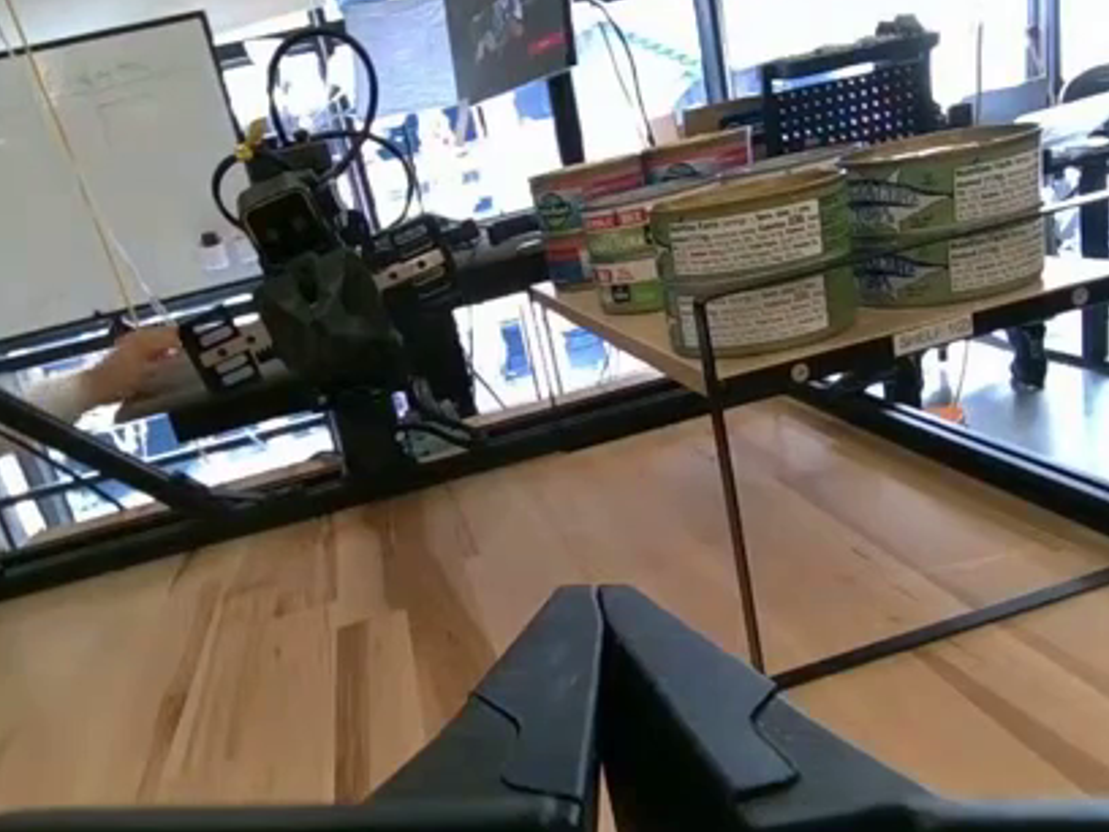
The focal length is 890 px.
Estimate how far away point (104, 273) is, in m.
3.061
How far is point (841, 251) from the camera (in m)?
0.363
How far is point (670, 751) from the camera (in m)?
0.072
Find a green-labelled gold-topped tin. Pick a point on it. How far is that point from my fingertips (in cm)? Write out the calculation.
Where the fingertips would meet: pixel (610, 619), depth ≈ 10.9 cm
Green-labelled gold-topped tin: pixel (767, 221), depth ≈ 35.3 cm
Forward = object depth - fingertip depth = 35.3 - 10.9 = 24.4 cm
Right of the fingertips ≈ 8.7 cm
Down from the fingertips ≈ -11.7 cm
Straight-line distance = sqrt(forward^2 + right^2 + down^2) = sqrt(24.4^2 + 8.7^2 + (-11.7)^2) = 28.4 cm
